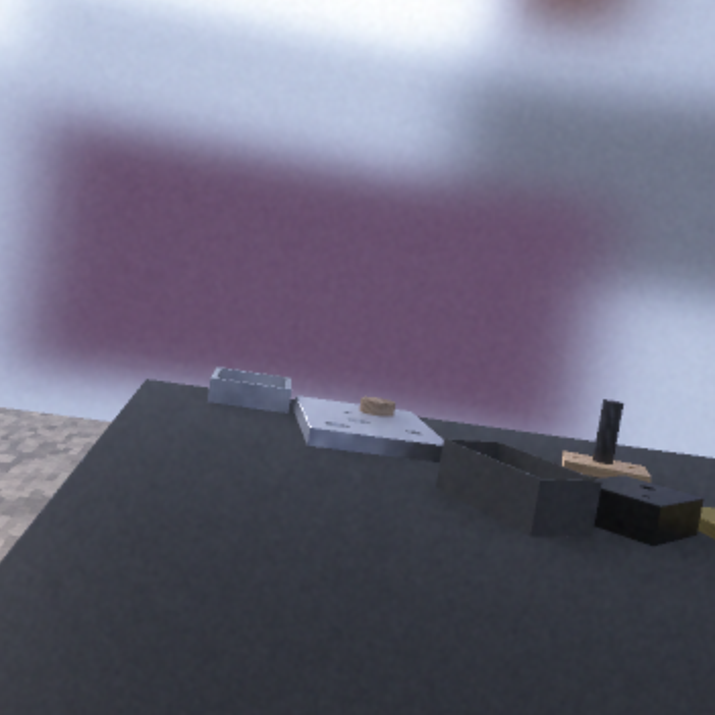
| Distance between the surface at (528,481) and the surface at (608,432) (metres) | 0.31 metres |
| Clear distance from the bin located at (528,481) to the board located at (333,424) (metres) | 0.09 metres |
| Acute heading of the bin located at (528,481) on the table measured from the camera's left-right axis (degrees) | 61° |
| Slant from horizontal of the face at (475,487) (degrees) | 90° |
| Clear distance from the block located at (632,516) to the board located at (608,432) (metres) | 0.14 metres |
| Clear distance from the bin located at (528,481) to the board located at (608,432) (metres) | 0.17 metres |
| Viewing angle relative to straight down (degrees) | 85° |
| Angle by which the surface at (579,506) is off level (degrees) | 90° |
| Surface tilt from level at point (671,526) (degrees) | 90° |
